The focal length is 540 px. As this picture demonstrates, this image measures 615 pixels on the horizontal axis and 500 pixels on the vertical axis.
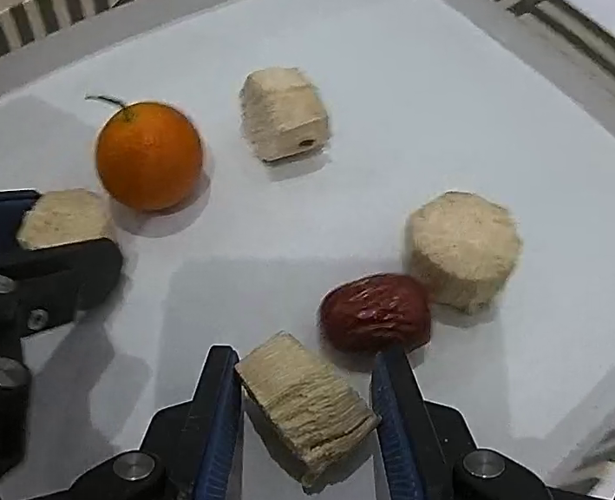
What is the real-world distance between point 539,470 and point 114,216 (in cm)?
14.2

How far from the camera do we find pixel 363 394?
13.1cm

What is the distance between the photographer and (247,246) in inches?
6.07

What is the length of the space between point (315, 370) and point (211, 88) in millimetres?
125

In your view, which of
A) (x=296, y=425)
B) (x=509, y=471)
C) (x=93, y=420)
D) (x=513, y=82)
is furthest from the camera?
(x=513, y=82)

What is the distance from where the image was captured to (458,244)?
133mm

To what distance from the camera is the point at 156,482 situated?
0.074 m

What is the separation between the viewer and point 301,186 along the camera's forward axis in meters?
0.167

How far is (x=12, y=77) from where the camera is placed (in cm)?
18.4

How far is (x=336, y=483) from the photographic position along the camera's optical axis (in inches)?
4.70

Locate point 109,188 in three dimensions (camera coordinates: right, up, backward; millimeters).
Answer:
(-57, 17, -147)

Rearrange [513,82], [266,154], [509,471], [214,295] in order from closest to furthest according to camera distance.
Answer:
[509,471] < [214,295] < [266,154] < [513,82]

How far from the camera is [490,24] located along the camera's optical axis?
21.2 centimetres

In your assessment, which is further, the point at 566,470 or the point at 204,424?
the point at 566,470

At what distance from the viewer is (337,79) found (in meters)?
0.195

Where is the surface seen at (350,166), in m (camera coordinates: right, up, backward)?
(0.014, 0.027, -0.172)

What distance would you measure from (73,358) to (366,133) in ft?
0.388

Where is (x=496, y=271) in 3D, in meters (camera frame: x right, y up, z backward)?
(0.047, -0.006, -0.128)

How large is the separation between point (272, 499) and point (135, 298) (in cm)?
6.6

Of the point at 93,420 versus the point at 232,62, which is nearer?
the point at 93,420

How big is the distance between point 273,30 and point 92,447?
172mm

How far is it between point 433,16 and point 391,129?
8.0 cm
